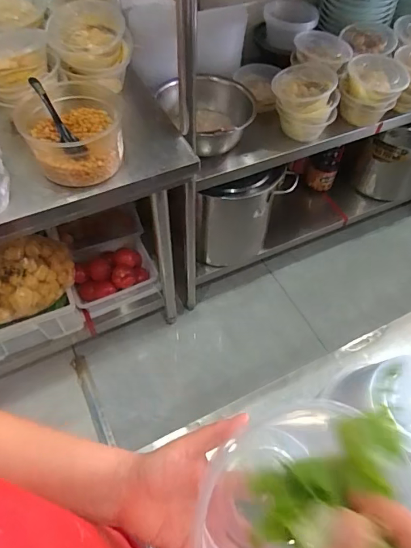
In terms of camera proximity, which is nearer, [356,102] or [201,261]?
[356,102]

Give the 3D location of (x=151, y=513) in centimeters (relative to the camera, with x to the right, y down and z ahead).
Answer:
(-4.5, 20.3, 36.5)

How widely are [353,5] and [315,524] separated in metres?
1.605

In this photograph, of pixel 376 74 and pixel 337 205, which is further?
pixel 337 205

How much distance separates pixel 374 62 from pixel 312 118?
0.957 feet

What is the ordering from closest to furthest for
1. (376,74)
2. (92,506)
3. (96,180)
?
(92,506), (96,180), (376,74)

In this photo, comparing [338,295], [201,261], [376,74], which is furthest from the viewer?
[338,295]

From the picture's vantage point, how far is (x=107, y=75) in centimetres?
96.5

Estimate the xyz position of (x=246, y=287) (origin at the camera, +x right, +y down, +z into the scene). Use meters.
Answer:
(0.166, 0.052, 1.698)

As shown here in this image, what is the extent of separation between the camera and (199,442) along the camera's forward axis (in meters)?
0.371

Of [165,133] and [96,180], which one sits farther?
[165,133]

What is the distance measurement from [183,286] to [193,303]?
0.076 m

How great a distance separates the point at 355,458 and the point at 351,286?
174.5 centimetres

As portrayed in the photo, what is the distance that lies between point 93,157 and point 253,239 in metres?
0.753

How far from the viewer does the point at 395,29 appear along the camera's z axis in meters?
1.356

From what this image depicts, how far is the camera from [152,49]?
122.0 centimetres

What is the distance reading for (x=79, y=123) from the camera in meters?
0.877

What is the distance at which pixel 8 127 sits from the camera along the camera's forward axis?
3.204 feet

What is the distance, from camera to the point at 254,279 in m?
1.735

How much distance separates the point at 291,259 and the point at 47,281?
1.012 m

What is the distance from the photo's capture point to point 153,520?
36.6 centimetres

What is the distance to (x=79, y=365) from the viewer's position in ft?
4.942

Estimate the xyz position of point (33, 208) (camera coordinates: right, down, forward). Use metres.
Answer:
(-0.329, -0.126, 0.821)
